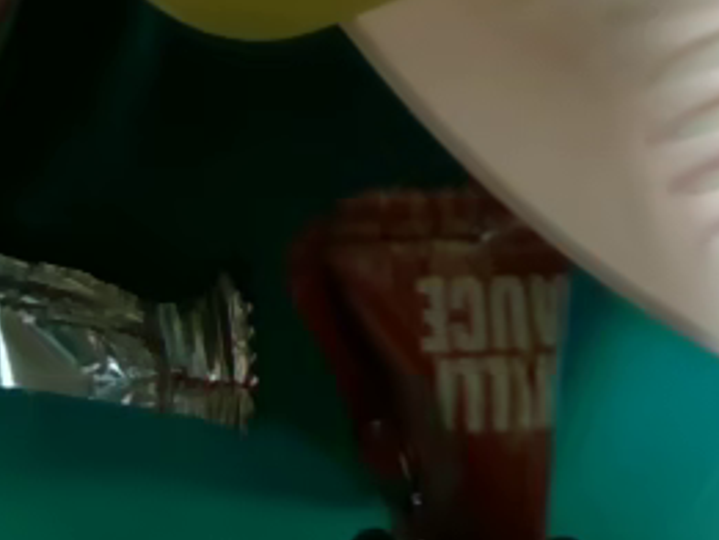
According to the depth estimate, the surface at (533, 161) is 70 mm from the camera.
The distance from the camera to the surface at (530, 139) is 71 mm.
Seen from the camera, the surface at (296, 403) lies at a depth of 104 mm.
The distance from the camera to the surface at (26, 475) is 115 mm.
